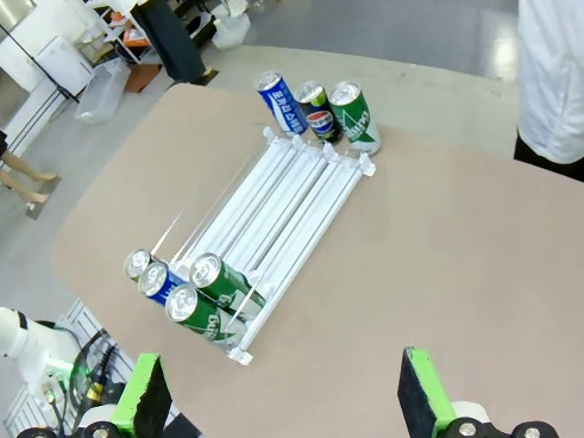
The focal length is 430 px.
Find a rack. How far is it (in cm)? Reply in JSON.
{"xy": [264, 225], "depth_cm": 73.2}
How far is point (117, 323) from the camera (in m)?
0.773
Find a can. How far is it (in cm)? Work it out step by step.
Pixel: (349, 105)
Edges: (341, 124), (369, 113)
Size in the image = sqrt((369 - 341)^2 + (124 - 113)^2) = 30 px
Real size: about 4.7 cm
Depth = focal length * real size / size in the image = 430 * 4.7 / 30 = 67.4 cm
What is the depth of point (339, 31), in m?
2.487
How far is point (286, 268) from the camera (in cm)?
67.1
